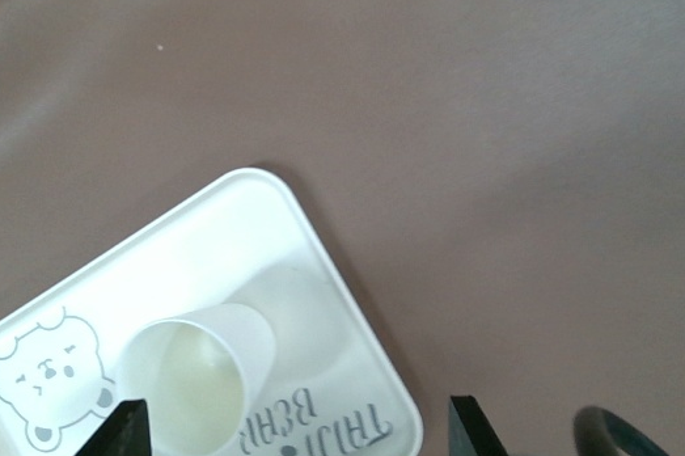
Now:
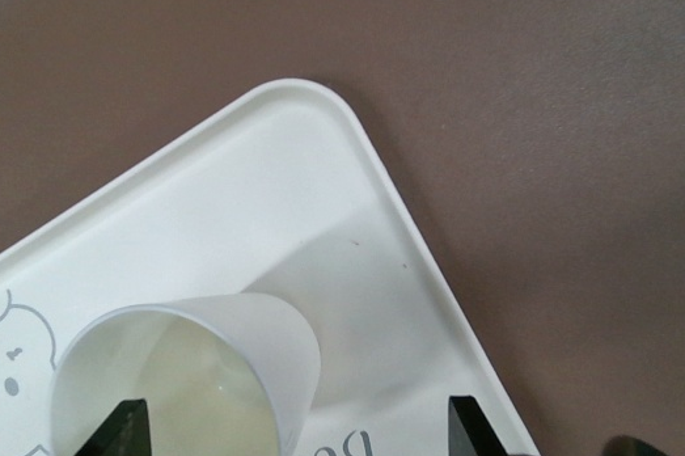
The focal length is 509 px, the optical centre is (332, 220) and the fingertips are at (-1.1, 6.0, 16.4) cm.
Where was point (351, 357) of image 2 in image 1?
[295, 341]
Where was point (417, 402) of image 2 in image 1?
[337, 368]
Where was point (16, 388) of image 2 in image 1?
[72, 372]
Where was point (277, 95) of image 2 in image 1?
[237, 178]
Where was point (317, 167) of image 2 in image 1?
[267, 222]
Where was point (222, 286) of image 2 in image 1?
[210, 300]
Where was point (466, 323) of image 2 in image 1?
[363, 318]
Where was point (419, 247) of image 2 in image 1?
[332, 272]
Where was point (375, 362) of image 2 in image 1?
[310, 344]
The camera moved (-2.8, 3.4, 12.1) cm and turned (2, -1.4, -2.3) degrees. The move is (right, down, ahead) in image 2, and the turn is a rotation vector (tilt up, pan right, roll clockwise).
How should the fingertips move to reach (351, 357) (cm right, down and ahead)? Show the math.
Match in image 1: (295, 341)
Lens distortion: small
Without the rotation = (295, 341) rotated by (-2, 1.4, 2.3) degrees = (302, 358)
Shift in x = 302 − 351 = -49 px
Pixels from centre = 302 − 332 = -30 px
Depth = (focal length × move right − pixels from centre × move ahead) ÷ shift = (509 × (-2.8) − (-30) × 12.1) ÷ (-49) = (-1425.2 − (-363)) ÷ (-49) = -1062.2 ÷ (-49) = 21.7 cm
Right of the camera = (x − centre x) × depth ÷ focal length = (351 − 332) × 21.7 ÷ 509 = 0.8 cm
Down from the camera = (y − centre y) × depth ÷ focal length = (357 − 220) × 21.7 ÷ 509 = 5.8 cm
Offset = (right, down, depth) − fingertips = (0.8, 5.8, 21.7) − (-1.1, 6.0, 16.4) = (1.9, -0.2, 5.3) cm
Would closing now pinch that exact spot? no
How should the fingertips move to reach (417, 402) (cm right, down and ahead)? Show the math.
Match in image 1: (337, 368)
Lens distortion: small
Without the rotation = (337, 368) rotated by (-2, 1.4, 2.3) degrees = (343, 388)
Shift in x = 343 − 417 = -74 px
Pixels from centre = 343 − 332 = 11 px
Depth = (focal length × move right − pixels from centre × move ahead) ÷ shift = (509 × (-2.8) − 11 × 12.1) ÷ (-74) = (-1425.2 − 133.1) ÷ (-74) = -1558.3 ÷ (-74) = 21.1 cm
Right of the camera = (x − centre x) × depth ÷ focal length = (417 − 332) × 21.1 ÷ 509 = 3.5 cm
Down from the camera = (y − centre y) × depth ÷ focal length = (402 − 220) × 21.1 ÷ 509 = 7.5 cm
Offset = (right, down, depth) − fingertips = (3.5, 7.5, 21.1) − (-1.1, 6.0, 16.4) = (4.6, 1.5, 4.7) cm
Would closing now pinch that exact spot? no
